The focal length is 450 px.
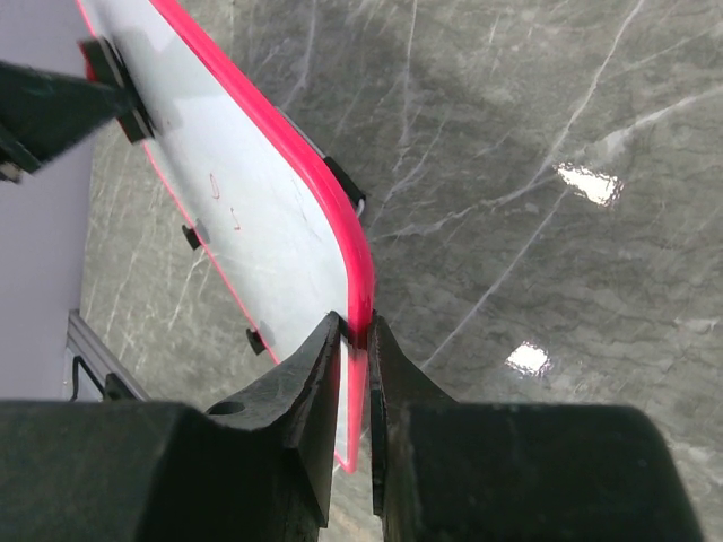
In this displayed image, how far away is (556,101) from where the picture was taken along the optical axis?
260mm

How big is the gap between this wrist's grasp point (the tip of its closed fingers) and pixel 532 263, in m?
0.163

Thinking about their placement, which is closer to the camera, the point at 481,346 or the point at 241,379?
the point at 481,346

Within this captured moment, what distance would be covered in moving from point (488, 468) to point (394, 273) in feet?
1.012

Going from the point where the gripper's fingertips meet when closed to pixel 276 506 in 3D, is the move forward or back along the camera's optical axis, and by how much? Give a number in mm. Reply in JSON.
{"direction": "back", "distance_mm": 88}

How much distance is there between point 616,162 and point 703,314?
0.295 ft

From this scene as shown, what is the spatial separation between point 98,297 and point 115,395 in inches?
6.67

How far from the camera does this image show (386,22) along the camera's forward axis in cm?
33.3

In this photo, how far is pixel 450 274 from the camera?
1.013 ft

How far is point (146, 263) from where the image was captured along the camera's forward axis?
60.1cm

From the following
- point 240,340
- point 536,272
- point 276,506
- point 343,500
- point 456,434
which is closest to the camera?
point 456,434

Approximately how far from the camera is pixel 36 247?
2.360 ft

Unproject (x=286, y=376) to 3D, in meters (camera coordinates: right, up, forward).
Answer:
(-0.017, -0.022, 0.090)

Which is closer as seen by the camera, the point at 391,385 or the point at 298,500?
the point at 298,500

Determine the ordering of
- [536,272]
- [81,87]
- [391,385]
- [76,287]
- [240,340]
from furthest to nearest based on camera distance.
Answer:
[76,287]
[240,340]
[81,87]
[536,272]
[391,385]

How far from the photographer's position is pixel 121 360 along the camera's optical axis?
0.674 metres

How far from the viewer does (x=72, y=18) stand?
25.59 inches

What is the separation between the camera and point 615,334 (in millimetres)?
245

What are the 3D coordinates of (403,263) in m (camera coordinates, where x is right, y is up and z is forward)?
(0.025, 0.004, 0.333)

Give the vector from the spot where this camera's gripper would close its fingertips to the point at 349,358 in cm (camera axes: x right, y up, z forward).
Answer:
(-0.2, -1.2, 0.0)

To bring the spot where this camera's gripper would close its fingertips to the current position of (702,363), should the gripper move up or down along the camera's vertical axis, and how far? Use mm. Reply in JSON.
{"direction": "down", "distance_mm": 29}

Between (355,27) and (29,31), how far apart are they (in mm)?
560

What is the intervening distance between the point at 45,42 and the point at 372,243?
0.634m

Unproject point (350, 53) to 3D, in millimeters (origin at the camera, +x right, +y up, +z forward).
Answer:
(-16, 174, 357)

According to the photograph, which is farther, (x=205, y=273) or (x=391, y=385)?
(x=205, y=273)

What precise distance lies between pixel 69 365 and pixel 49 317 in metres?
0.097

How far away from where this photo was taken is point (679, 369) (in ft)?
0.744
